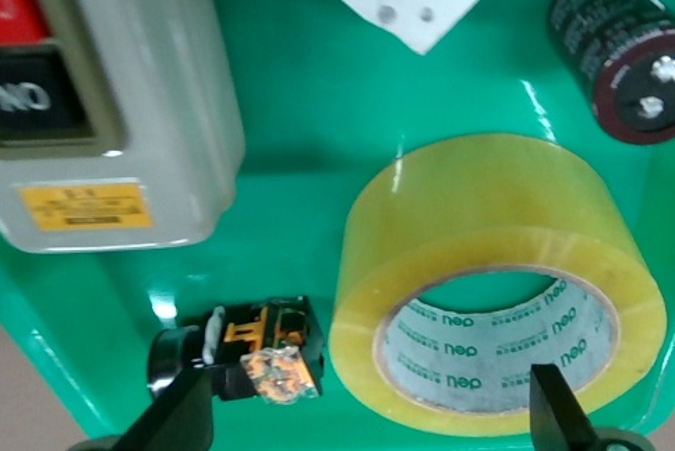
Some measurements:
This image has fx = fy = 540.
Swinging the camera to the left, is the grey switch box at pixel (74, 97) lost from view earlier or later than the middle of the current shot?
Options: earlier | later
later
If a tool sits on the left side of the black capacitor at pixel (633, 74) in the camera's view and pushes it sideways, will the black capacitor at pixel (633, 74) move away from the gripper?
Options: yes | no
yes
